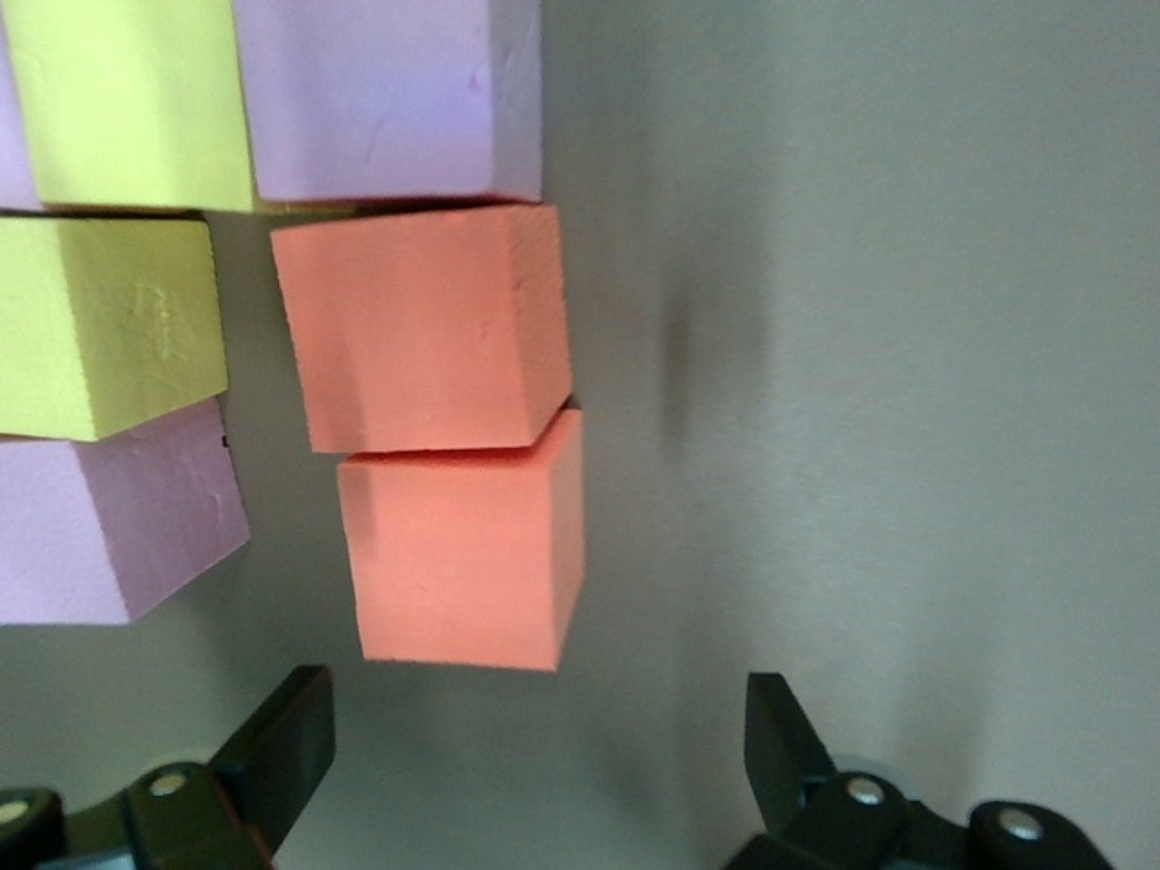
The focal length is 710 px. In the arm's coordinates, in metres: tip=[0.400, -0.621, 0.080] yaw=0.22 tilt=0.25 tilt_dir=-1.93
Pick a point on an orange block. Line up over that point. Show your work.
Orange block: at (464, 539)
Going straight down, the gripper lands at: (569, 615)
Offset right in the image: about -0.026 m
Offset up in the image: about 0.028 m
Image right, in the arm's axes = (cos(yaw), sin(yaw)) = (cos(0.22), sin(0.22)) = (0.976, 0.218)
Image up, in the arm's axes = (-sin(yaw), cos(yaw)) = (-0.218, 0.976)
Move = offset right * image right + offset up * image up = -0.026 * (0.976, 0.218) + 0.028 * (-0.218, 0.976) = (-0.031, 0.022) m
Goal = tip + move = (0.400, -0.621) + (-0.031, 0.022) = (0.369, -0.599) m
Distance to move = sqrt((-0.031)^2 + 0.022^2) = 0.038 m
Already lined up (within 0.02 m)? 0.038 >= 0.02, so no
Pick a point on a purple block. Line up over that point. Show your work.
Purple block: at (115, 521)
Going straight down, the gripper lands at: (569, 615)
Offset right in the image: about -0.135 m
Offset up in the image: about 0.027 m
Image right, in the arm's axes = (cos(yaw), sin(yaw)) = (cos(0.22), sin(0.22)) = (0.976, 0.218)
Image up, in the arm's axes = (-sin(yaw), cos(yaw)) = (-0.218, 0.976)
Move = offset right * image right + offset up * image up = -0.135 * (0.976, 0.218) + 0.027 * (-0.218, 0.976) = (-0.138, -0.003) m
Goal = tip + move = (0.400, -0.621) + (-0.138, -0.003) = (0.262, -0.624) m
Distance to move = sqrt((-0.138)^2 + (-0.003)^2) = 0.138 m
Already lined up (within 0.02 m)? 0.138 >= 0.02, so no
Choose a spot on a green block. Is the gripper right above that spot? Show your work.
Green block: at (111, 321)
Going straight down, the gripper lands at: (569, 615)
Offset right in the image: about -0.130 m
Offset up in the image: about 0.085 m
Image right, in the arm's axes = (cos(yaw), sin(yaw)) = (cos(0.22), sin(0.22)) = (0.976, 0.218)
Image up, in the arm's axes = (-sin(yaw), cos(yaw)) = (-0.218, 0.976)
Move = offset right * image right + offset up * image up = -0.130 * (0.976, 0.218) + 0.085 * (-0.218, 0.976) = (-0.145, 0.055) m
Goal = tip + move = (0.400, -0.621) + (-0.145, 0.055) = (0.255, -0.566) m
Distance to move = sqrt((-0.145)^2 + 0.055^2) = 0.155 m
Lined up (within 0.02 m)? 0.155 >= 0.02, so no
